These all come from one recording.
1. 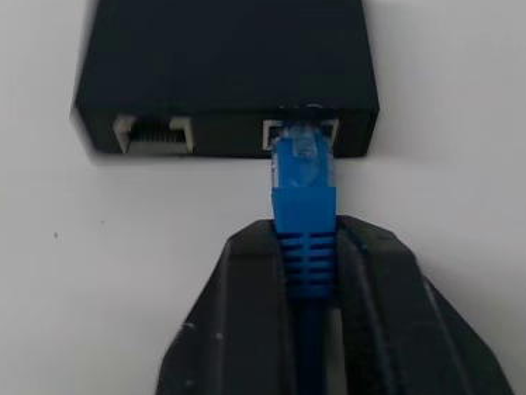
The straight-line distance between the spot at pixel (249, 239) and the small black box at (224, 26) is 0.04 metres.
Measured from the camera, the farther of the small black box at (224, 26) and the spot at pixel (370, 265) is the small black box at (224, 26).
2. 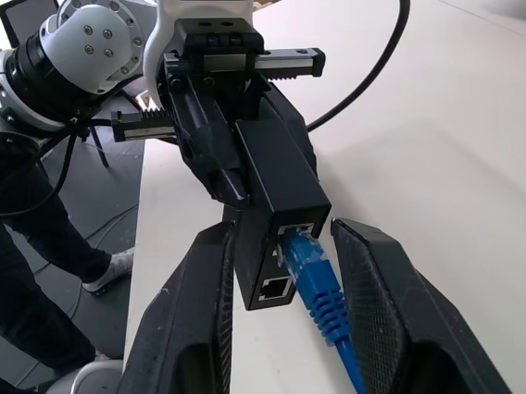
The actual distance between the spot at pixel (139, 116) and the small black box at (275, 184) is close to 0.09 metres.
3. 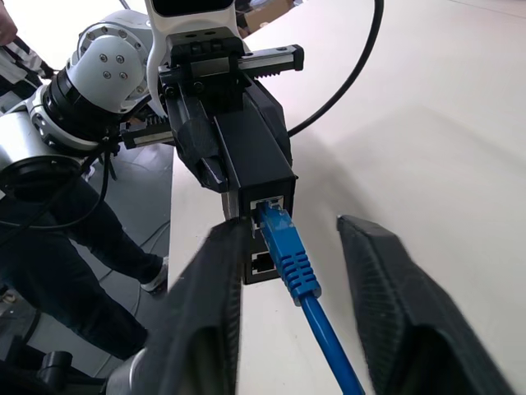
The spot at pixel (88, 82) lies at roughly 0.22 metres from the camera.
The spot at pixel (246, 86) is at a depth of 0.16 metres.
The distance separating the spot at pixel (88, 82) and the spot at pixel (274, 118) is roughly 0.15 metres.
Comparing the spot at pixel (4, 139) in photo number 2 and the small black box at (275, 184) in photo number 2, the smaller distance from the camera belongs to the small black box at (275, 184) in photo number 2.
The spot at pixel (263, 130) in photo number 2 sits 0.12 metres from the camera.
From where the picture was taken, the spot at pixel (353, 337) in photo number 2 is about 0.09 metres away.
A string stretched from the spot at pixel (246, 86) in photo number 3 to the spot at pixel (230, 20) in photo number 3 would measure 0.04 metres.
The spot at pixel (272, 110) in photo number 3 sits 0.15 metres from the camera.
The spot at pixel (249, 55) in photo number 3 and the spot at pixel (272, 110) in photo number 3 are 0.04 metres apart.
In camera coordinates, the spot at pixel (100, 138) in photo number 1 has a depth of 0.10 metres.
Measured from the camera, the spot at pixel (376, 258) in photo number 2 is 0.07 metres away.
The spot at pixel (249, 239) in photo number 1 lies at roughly 0.08 metres from the camera.
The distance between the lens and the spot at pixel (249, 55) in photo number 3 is 0.16 metres.
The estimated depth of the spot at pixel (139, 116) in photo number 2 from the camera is 0.16 metres.
